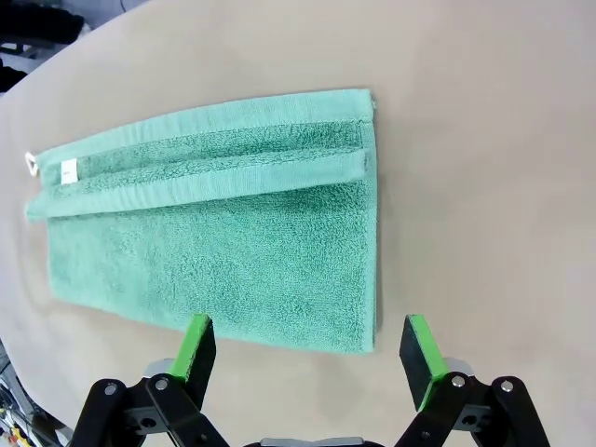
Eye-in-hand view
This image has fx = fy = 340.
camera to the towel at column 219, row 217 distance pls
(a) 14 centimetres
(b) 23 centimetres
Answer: (b) 23 centimetres
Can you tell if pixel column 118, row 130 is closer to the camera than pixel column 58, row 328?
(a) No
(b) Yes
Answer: (b) Yes
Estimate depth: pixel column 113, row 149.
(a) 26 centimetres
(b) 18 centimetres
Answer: (a) 26 centimetres
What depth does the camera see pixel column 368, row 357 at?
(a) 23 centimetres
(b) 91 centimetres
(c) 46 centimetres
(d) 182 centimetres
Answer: (a) 23 centimetres
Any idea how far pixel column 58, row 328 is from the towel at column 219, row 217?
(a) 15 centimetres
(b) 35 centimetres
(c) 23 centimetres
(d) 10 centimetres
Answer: (b) 35 centimetres
